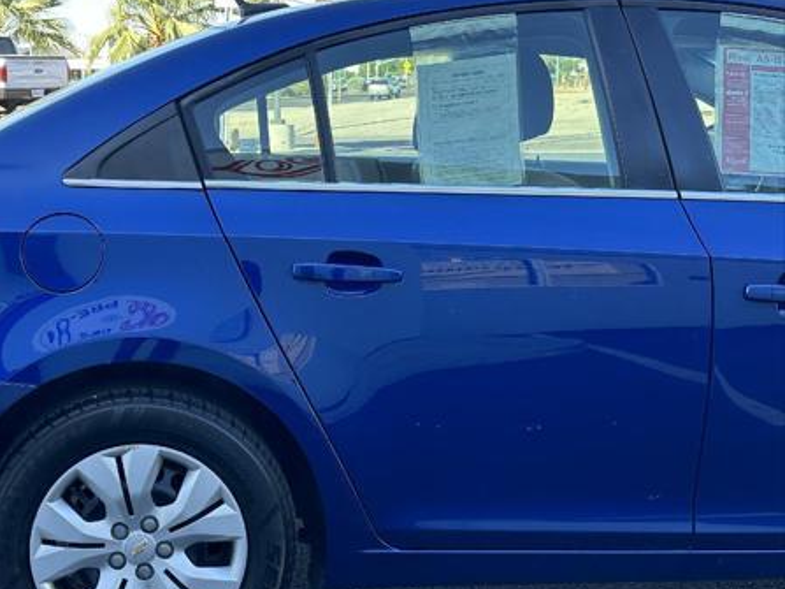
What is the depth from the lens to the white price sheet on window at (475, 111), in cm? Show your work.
Opposite edges: (470, 57), (470, 186)
True size parallel to the image plane ≈ 31.1 cm
Size in pixels = 186 − 57 = 129 px
Focal length ≈ 1270 px
Depth = focal length × true size / size in pixels = 1270 × 31.1 / 129 = 306.2 cm
